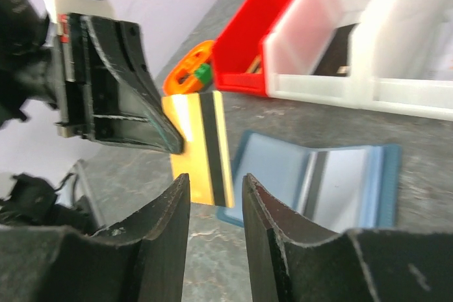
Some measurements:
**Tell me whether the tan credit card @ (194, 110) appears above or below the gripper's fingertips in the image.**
above

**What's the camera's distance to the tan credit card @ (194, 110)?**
20.4 cm

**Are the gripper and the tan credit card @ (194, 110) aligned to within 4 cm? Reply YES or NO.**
YES

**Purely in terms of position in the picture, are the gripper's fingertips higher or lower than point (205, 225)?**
higher

